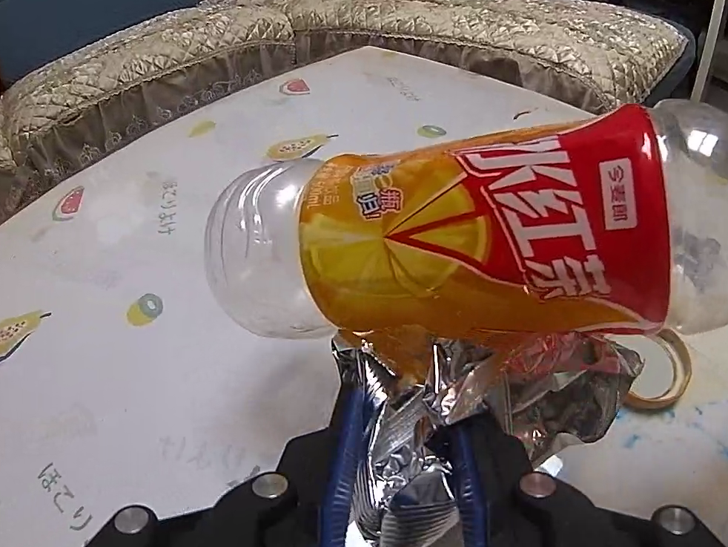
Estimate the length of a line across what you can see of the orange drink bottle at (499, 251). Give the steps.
True size ≈ 4.9 cm
Endpoints: (486, 136), (509, 333)
Apparent size = √((509 - 486)² + (333 - 136)²) = 198 px
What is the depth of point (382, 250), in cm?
11.1
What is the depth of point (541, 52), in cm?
70.1
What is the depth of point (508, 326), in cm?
11.1
